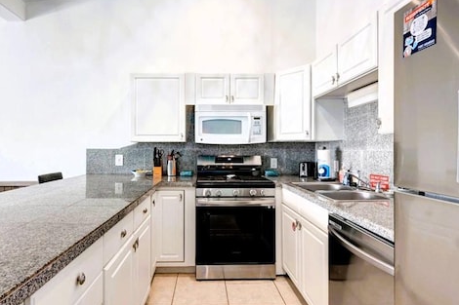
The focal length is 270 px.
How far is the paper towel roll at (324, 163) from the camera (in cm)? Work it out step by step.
Opposite edges: (324, 147), (326, 179)
Real size ≈ 30.2 cm
Size in the image = sqrt((326 - 324)^2 + (179 - 147)^2) = 32 px
Depth = focal length * real size / size in the image = 270 * 30.2 / 32 = 254.8 cm
